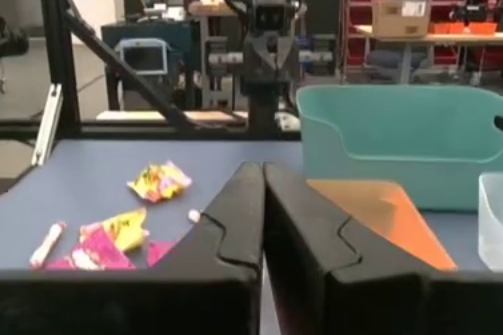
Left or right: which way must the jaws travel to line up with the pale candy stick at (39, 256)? Left.
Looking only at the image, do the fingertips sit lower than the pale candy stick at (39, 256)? No.
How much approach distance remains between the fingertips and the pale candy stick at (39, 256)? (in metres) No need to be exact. 0.26 m.
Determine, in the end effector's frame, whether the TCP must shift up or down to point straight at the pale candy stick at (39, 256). Down.
